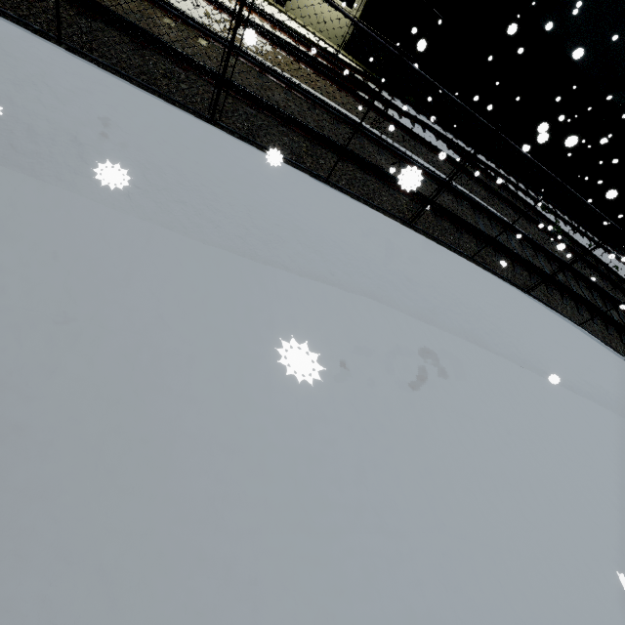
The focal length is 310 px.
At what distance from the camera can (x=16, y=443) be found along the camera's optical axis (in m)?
1.70

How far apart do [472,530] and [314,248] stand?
11.7 feet

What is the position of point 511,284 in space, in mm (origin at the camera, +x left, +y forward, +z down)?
(-4819, 7578, -675)

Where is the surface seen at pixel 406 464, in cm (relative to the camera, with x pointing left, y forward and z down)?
(-87, 287, 139)

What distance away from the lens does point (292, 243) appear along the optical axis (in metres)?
4.25

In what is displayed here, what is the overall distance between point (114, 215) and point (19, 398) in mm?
1766

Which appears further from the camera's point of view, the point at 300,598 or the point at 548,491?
the point at 548,491

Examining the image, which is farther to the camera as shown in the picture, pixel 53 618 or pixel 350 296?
pixel 350 296

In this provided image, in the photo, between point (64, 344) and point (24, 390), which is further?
point (64, 344)

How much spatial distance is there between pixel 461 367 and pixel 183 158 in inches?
181

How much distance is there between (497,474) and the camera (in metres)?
3.35

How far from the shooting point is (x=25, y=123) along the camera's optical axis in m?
3.39

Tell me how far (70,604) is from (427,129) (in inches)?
593

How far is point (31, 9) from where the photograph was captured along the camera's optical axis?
424cm

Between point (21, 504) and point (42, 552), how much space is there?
0.26 meters

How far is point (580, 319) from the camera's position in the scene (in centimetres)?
859

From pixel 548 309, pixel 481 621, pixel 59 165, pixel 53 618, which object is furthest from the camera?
pixel 548 309

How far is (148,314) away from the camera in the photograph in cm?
249

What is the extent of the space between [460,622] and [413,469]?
3.37 ft

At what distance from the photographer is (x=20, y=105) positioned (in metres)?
3.45

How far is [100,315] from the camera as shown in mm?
2305

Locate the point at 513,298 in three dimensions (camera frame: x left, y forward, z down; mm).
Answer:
(-4601, 7164, -325)

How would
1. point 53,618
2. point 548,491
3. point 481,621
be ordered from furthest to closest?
point 548,491 > point 481,621 > point 53,618
